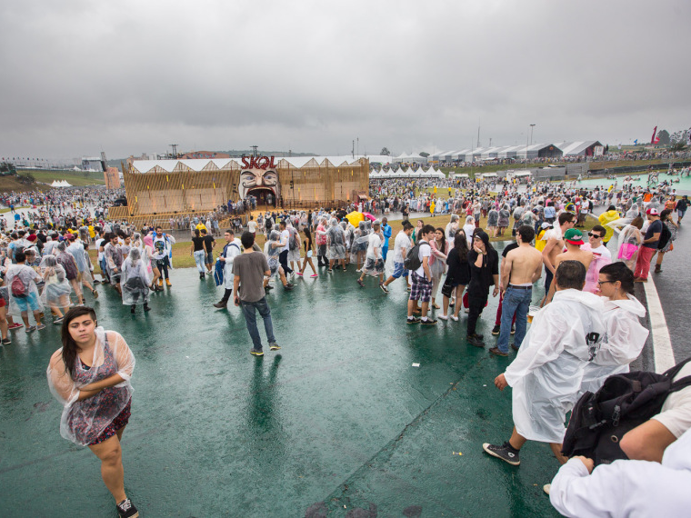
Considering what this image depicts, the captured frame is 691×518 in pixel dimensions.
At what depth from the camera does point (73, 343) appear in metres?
2.54

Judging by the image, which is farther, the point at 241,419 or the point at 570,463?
the point at 241,419

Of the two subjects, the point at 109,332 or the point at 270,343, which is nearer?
the point at 109,332

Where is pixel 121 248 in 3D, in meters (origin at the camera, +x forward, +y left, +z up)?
(8.43, 5.64, 0.27)

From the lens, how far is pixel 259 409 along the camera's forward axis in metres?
4.01

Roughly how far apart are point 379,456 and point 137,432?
8.60 feet

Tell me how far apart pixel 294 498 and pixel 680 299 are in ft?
27.5

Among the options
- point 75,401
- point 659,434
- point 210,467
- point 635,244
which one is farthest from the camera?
point 635,244

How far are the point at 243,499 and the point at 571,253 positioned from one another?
4.88m

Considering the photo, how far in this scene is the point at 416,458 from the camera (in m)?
3.24

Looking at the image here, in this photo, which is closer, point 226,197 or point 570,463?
point 570,463

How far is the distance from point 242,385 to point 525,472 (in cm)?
329

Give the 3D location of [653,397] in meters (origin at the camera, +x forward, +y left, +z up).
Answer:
(1.52, -1.32, -0.60)

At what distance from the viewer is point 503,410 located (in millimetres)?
3888

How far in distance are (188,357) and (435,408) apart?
3.74 m

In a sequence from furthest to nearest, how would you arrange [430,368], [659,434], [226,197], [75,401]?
[226,197] > [430,368] > [75,401] > [659,434]

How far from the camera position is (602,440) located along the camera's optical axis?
171cm

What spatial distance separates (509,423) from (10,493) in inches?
187

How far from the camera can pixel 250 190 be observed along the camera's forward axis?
32885 millimetres

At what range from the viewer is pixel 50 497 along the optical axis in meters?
2.90

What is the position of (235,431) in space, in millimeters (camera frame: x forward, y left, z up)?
(3666, 1198, -1859)

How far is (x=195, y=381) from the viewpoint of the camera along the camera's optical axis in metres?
4.64

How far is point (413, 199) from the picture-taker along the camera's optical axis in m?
32.0
